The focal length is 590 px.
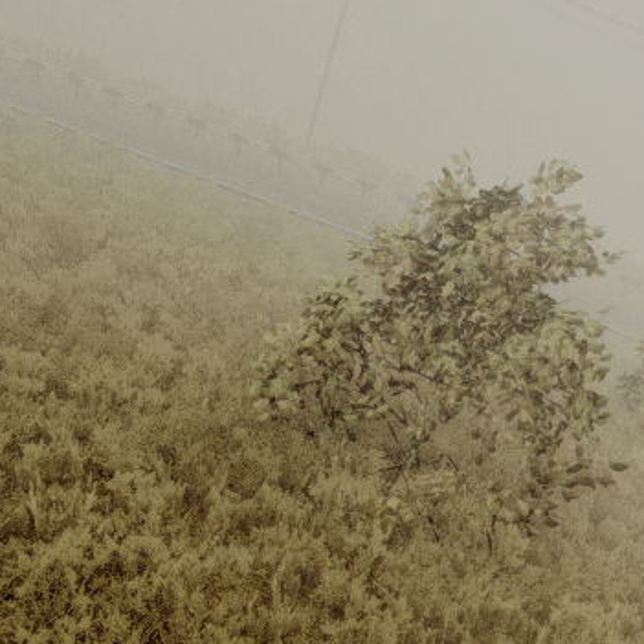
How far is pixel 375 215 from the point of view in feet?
75.1

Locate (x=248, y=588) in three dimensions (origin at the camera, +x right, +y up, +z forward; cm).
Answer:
(-61, -230, 496)

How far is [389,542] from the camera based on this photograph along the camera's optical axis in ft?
17.9

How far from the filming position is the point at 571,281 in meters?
22.8

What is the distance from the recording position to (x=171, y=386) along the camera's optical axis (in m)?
7.72

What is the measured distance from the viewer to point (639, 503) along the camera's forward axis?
25.6 feet

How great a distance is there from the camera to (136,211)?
45.4 ft

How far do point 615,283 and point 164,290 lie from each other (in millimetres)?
22677

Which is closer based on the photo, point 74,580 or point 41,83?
point 74,580

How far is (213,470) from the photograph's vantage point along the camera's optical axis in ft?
19.0

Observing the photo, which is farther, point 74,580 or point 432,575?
point 432,575

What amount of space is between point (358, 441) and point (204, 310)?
3783 millimetres

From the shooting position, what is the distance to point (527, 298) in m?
5.77

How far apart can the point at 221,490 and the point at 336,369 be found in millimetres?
1730

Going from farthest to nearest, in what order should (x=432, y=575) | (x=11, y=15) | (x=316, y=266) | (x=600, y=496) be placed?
1. (x=11, y=15)
2. (x=316, y=266)
3. (x=600, y=496)
4. (x=432, y=575)

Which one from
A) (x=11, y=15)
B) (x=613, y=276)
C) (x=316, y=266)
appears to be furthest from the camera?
(x=11, y=15)

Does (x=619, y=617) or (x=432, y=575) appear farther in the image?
(x=619, y=617)

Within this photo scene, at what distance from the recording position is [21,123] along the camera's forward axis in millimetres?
19080

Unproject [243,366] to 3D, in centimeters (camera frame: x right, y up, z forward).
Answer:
(-100, -63, 804)

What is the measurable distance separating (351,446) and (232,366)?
6.82 feet

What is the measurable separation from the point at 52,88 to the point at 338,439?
89.7ft

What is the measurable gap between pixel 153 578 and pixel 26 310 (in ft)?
16.8
